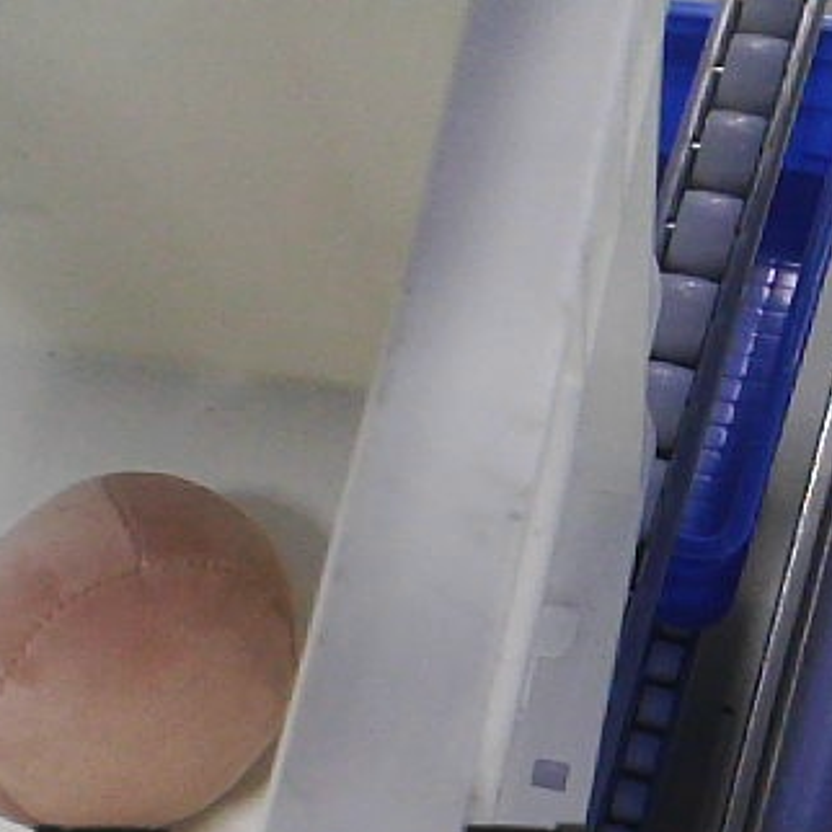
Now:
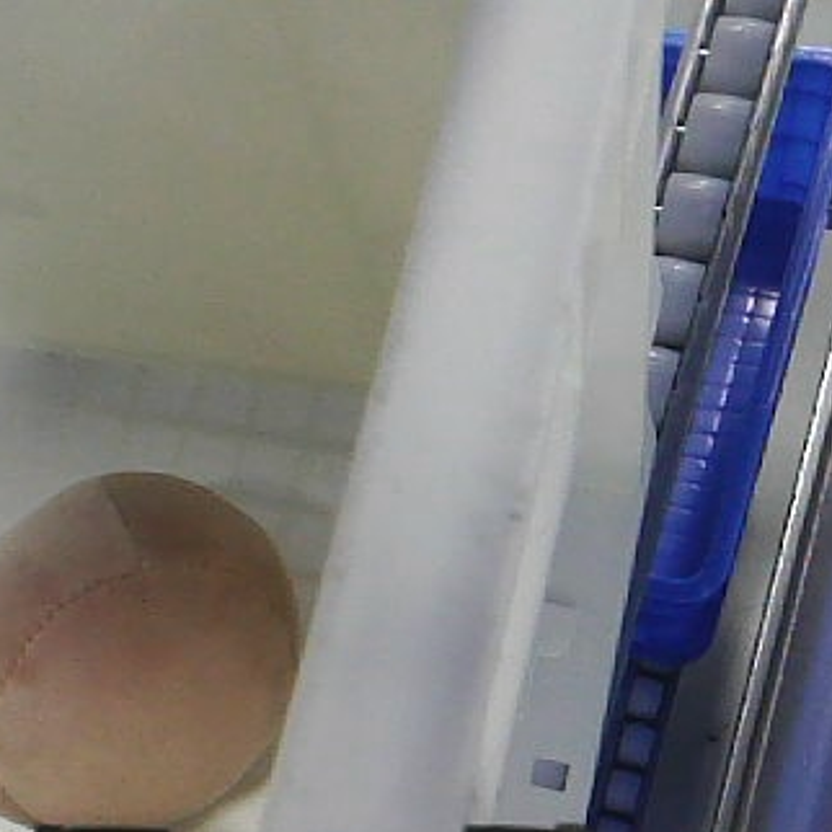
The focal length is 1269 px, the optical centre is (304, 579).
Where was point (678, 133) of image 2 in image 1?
[709, 83]
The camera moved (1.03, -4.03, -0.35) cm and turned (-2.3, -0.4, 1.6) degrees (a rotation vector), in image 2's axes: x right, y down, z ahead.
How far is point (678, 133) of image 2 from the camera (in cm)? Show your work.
Same point in image 1: (709, 83)
Lens distortion: small
Without the rotation = (709, 83) rotated by (2.3, 0.4, -1.6) degrees = (711, 11)
Parallax in y = 11 − 133 = -122 px
Pixels from centre = 11 − 579 = -568 px
Depth = (focal length × move down − pixels from centre × move ahead) / parallax = (1269 × (-4.03) − (-568) × (-0.35)) / (-122) = (-5114.07 − 198.8) / (-122) = -5312.87 / (-122) = 43.5 cm
